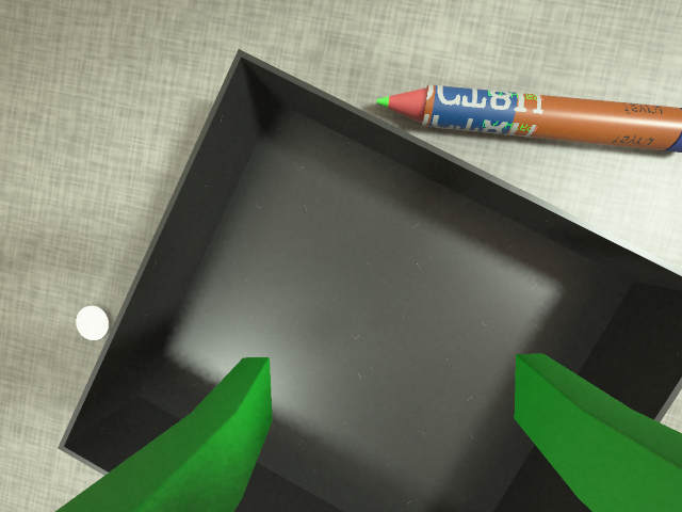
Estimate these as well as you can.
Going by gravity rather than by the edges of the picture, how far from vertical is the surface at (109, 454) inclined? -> 0°
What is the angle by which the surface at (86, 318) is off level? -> 0°
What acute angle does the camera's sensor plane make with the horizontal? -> 7°
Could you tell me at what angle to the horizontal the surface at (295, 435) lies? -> 0°
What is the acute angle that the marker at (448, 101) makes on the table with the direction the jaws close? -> 9°
